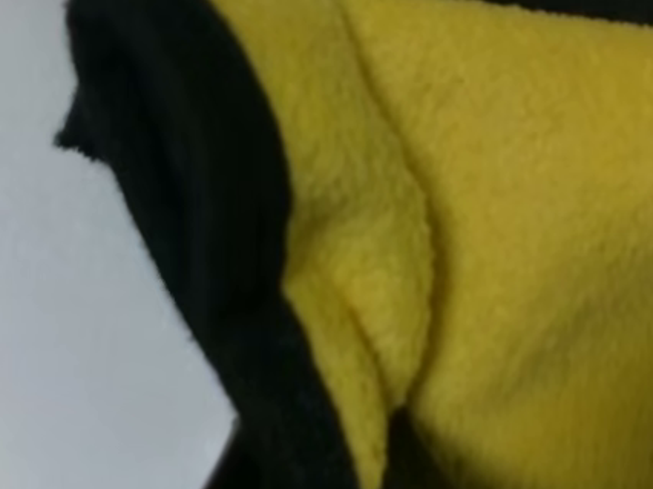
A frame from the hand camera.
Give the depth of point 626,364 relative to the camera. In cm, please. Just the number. 11.5
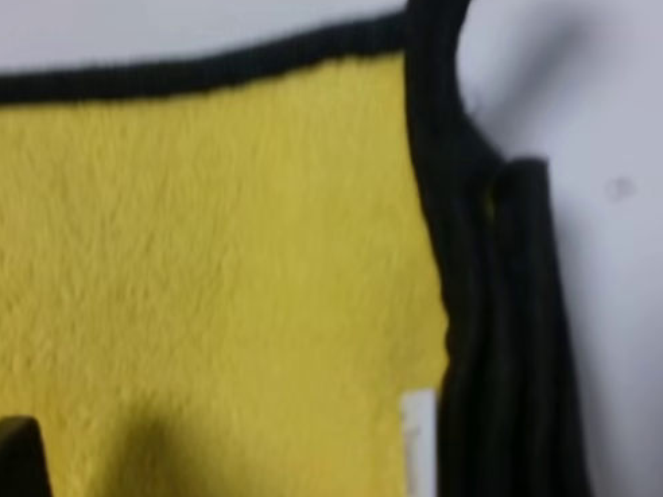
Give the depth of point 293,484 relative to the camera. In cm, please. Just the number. 14.6
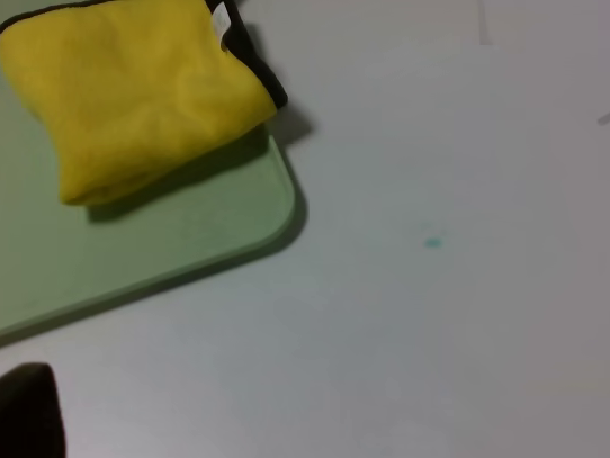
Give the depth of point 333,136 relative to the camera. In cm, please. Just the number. 46.2
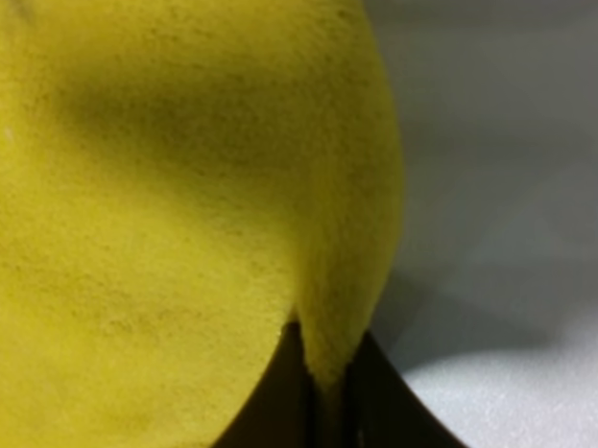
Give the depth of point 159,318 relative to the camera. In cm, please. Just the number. 12.9
